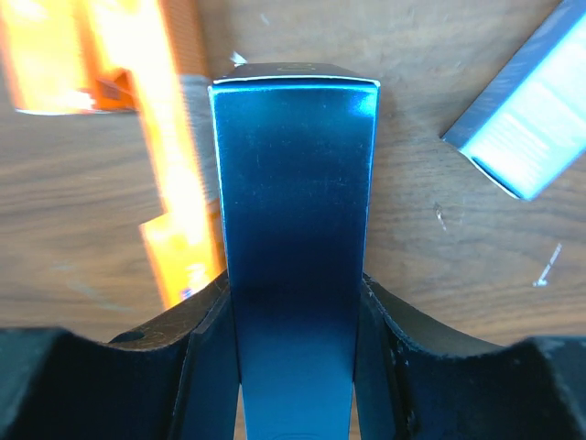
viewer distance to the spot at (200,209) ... 15.7 centimeters
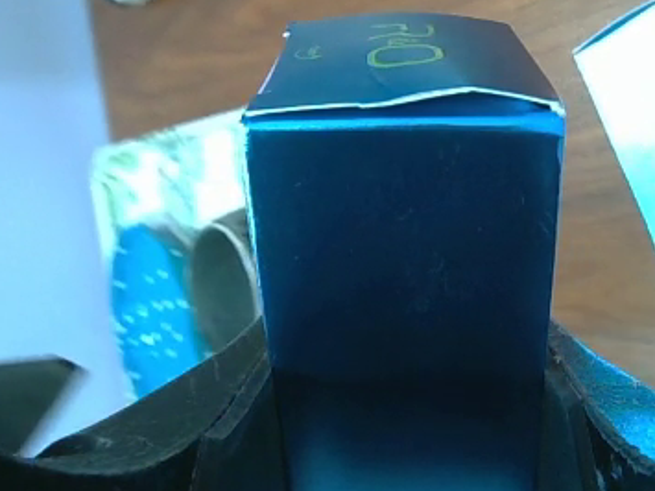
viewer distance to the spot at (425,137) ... 8.4 centimeters
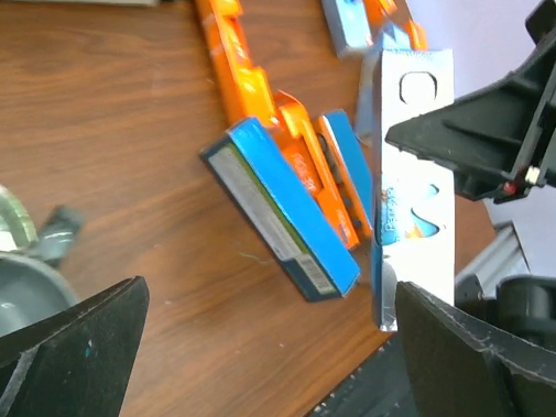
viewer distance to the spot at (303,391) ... 40.9 centimeters
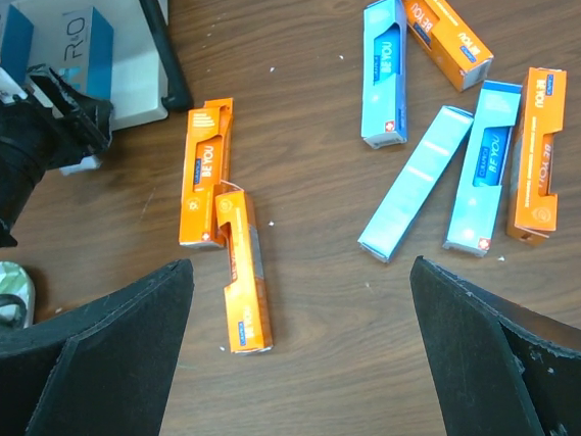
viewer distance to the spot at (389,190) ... 41.6 centimeters
